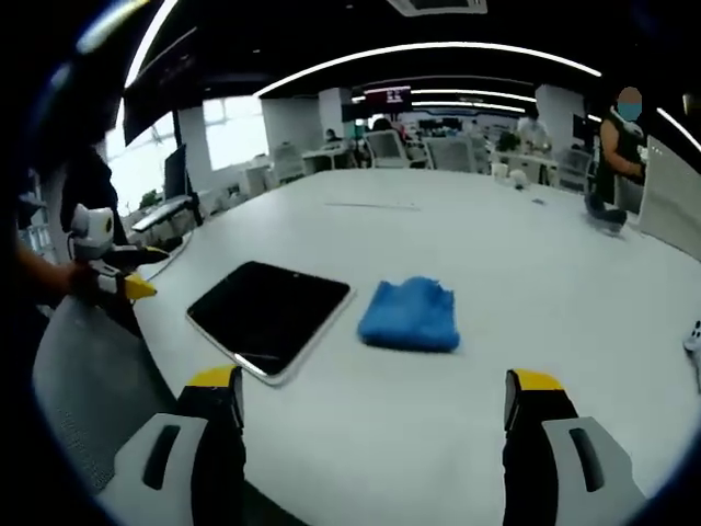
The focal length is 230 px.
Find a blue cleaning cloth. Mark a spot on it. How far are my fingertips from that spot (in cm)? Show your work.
Where the fingertips would meet: at (382, 363), depth: about 12.8 cm
Blue cleaning cloth: at (410, 317), depth: about 22.0 cm
Forward = object depth - fingertip depth = 22.0 - 12.8 = 9.2 cm
Right of the fingertips: about 3.4 cm
Down from the fingertips: about -0.8 cm
Straight-line distance = sqrt(forward^2 + right^2 + down^2) = sqrt(9.2^2 + 3.4^2 + (-0.8)^2) = 9.8 cm
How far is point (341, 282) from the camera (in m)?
0.31
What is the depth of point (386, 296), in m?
0.27
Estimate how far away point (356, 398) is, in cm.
17.3
